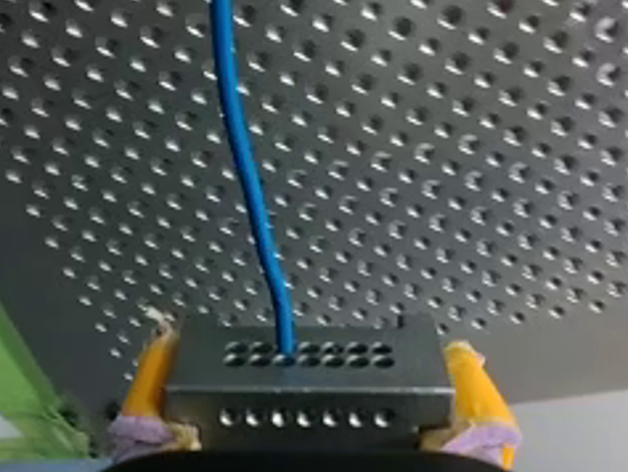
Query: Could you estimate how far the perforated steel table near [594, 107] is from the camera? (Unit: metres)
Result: 0.346 metres
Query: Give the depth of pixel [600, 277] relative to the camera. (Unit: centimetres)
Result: 40.6 centimetres
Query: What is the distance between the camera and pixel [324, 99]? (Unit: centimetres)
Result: 34.8 centimetres
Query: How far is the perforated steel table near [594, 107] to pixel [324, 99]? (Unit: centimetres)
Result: 11.6 centimetres
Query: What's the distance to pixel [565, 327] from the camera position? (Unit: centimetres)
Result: 42.5 centimetres
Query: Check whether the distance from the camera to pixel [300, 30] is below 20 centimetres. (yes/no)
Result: no
